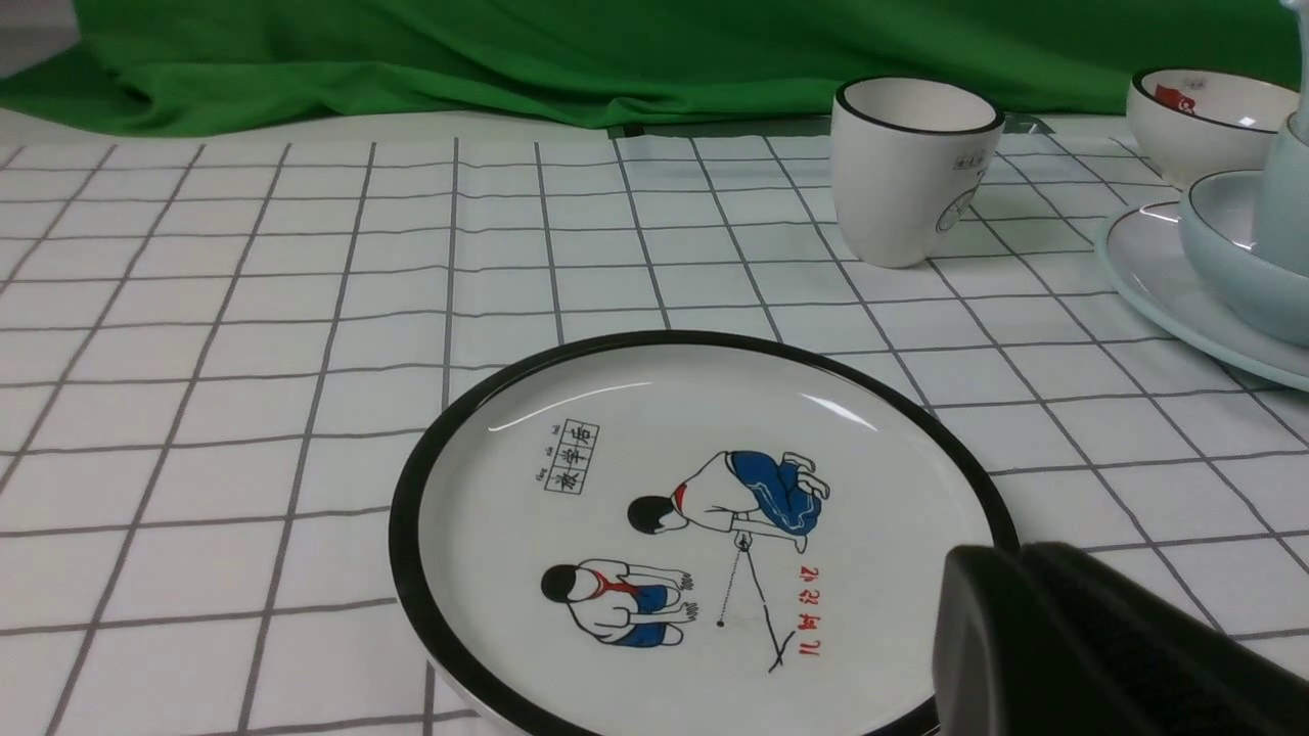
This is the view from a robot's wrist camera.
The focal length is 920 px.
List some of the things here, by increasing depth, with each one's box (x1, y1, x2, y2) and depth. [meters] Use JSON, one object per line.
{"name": "white plate with black rim", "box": [390, 331, 1017, 736], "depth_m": 0.301}
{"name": "white cup", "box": [831, 77, 1004, 268], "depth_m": 0.414}
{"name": "light blue bowl", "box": [1179, 171, 1309, 346], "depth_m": 0.454}
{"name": "light blue plate", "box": [1095, 201, 1309, 392], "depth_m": 0.472}
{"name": "white bowl", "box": [1127, 68, 1299, 190], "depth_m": 0.538}
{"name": "green cloth", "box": [0, 0, 1300, 136], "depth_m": 0.552}

